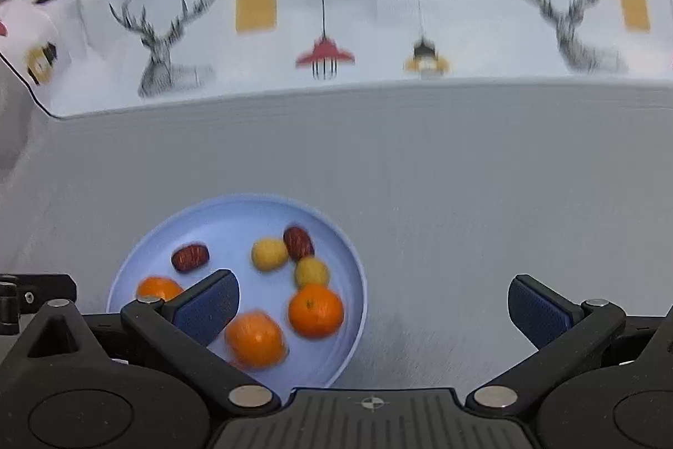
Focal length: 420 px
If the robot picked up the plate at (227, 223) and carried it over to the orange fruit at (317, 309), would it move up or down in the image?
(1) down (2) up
1

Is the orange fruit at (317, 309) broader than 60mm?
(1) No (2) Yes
1

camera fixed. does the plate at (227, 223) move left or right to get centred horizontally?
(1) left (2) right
2

